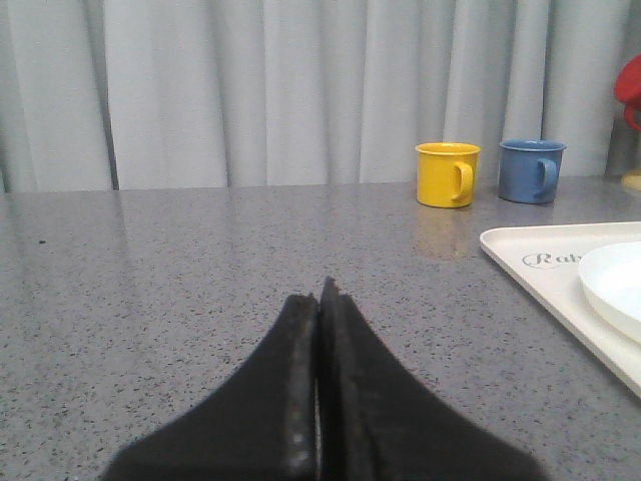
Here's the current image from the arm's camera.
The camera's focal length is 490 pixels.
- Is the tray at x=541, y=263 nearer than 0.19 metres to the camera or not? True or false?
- False.
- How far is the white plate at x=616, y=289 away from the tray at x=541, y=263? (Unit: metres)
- I get 0.066 metres.
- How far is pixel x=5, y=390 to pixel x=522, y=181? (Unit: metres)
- I'd say 0.549 metres.
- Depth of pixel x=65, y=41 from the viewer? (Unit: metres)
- Its depth is about 0.624 metres.
